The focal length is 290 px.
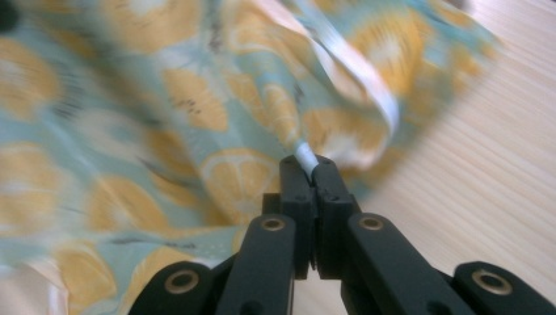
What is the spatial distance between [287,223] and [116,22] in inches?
7.07

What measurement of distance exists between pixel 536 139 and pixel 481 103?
48 mm

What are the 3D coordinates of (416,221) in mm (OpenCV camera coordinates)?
(91, 42, 187)

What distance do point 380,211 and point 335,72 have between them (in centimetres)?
9.5

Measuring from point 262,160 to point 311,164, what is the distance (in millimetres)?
70

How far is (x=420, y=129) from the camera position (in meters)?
0.219

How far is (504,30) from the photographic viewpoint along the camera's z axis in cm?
27.7

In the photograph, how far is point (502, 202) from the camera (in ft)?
0.642

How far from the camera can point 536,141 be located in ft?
0.723

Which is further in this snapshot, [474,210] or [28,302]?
[474,210]

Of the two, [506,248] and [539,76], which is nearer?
[506,248]

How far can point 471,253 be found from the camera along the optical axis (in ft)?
0.588

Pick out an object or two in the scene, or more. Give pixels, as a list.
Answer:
- white hem (304, 156)

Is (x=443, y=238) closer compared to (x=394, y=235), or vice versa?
(x=394, y=235)

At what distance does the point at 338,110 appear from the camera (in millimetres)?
179

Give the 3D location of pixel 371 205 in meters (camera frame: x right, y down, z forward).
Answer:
(0.063, 0.032, 0.190)

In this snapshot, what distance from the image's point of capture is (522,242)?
0.185 m

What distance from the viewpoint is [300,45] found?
17.5 cm
